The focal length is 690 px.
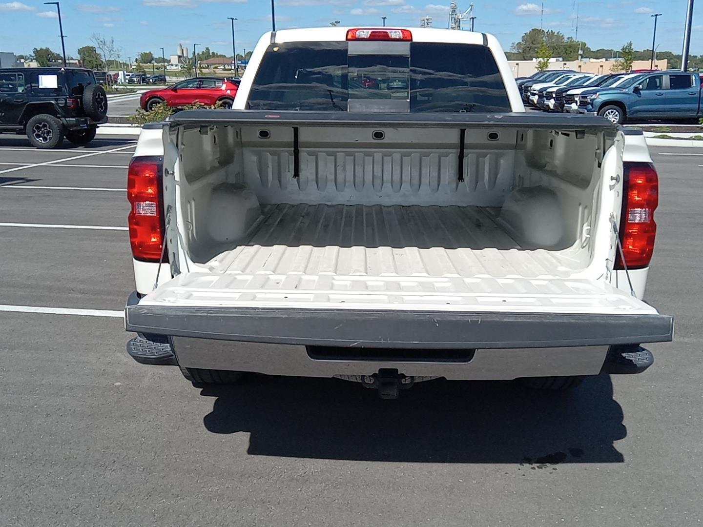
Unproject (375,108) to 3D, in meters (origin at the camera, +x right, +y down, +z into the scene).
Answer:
(0.17, -1.09, 4.86)

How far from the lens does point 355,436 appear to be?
12.1ft

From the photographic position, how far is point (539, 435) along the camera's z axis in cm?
371

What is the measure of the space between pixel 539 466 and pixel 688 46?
29.9 m

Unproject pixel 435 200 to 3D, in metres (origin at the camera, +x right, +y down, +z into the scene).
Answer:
(0.64, -0.48, 5.26)

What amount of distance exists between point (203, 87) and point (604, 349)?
86.4 feet

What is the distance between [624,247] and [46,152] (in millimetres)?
15579

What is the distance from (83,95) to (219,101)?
28.5ft

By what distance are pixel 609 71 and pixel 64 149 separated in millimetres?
68677

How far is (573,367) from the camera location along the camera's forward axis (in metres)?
2.94

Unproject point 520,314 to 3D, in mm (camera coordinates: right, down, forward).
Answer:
(688, 208, 2814)

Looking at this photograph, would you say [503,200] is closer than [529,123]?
No

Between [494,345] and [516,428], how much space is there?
121 cm

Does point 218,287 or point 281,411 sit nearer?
point 218,287

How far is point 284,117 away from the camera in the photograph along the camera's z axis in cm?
312

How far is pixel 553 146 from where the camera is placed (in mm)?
4410

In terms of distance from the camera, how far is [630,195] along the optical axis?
324 cm

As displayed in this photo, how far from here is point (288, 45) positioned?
204 inches

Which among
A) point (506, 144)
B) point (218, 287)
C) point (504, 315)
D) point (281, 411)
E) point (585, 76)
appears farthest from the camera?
point (585, 76)

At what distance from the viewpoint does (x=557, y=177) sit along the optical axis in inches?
168

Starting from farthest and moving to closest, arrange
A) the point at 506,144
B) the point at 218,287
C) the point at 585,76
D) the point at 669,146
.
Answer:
the point at 585,76, the point at 669,146, the point at 506,144, the point at 218,287

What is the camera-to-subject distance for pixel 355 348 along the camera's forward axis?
2875mm
